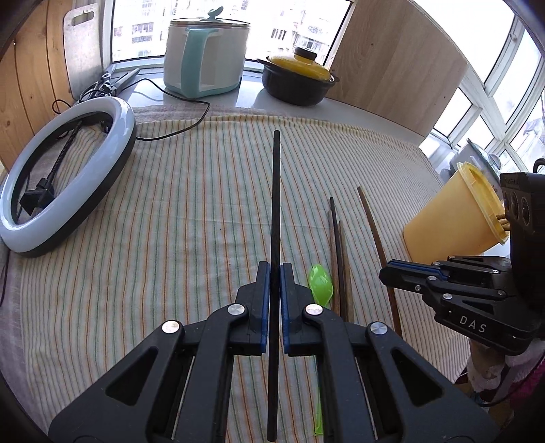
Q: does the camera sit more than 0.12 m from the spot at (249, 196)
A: yes
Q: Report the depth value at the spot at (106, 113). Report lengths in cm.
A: 19.7 cm
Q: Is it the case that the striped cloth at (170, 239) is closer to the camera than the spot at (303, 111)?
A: yes
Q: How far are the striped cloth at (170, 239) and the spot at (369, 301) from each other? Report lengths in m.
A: 0.211 m
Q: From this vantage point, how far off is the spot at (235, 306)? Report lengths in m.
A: 0.078 m
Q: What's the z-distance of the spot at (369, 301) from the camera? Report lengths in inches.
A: 7.7 in
